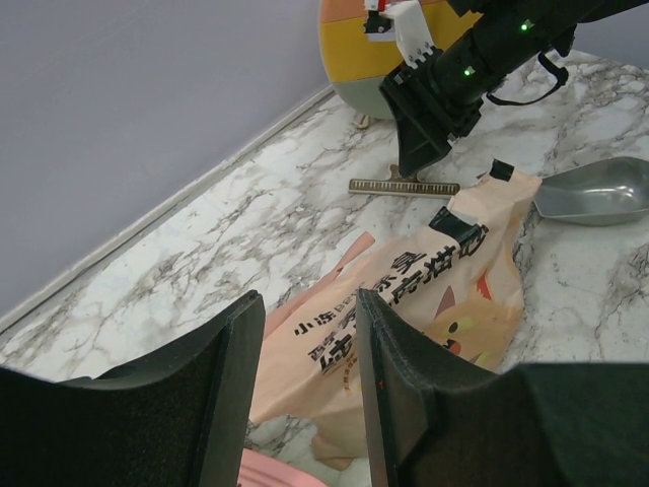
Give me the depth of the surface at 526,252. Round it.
Approx. 45cm.
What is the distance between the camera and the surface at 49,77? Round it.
Approx. 43cm.
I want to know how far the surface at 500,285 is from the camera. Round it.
Approx. 30cm.
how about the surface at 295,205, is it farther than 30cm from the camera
Yes.
